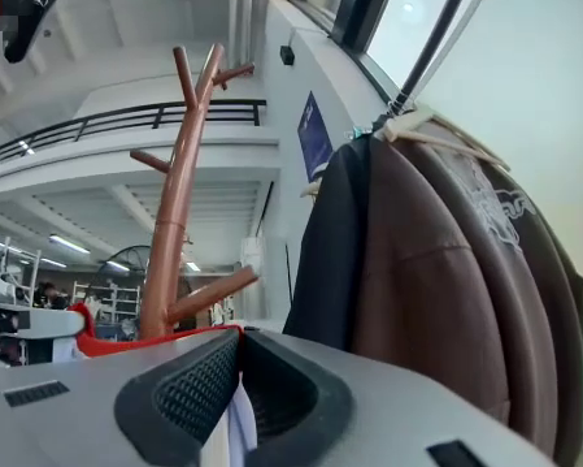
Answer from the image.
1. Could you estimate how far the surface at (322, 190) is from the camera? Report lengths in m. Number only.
0.26
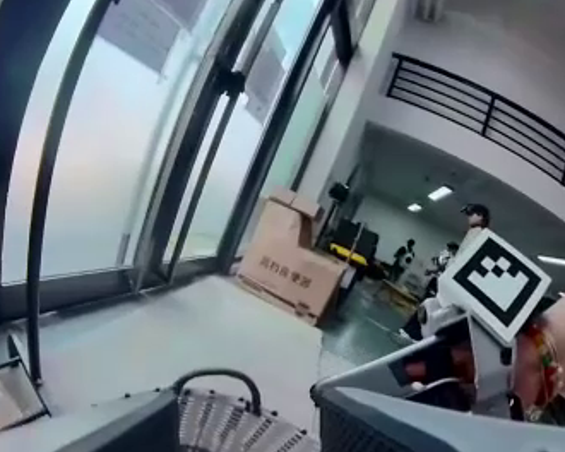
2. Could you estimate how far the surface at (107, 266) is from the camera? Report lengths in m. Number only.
0.98
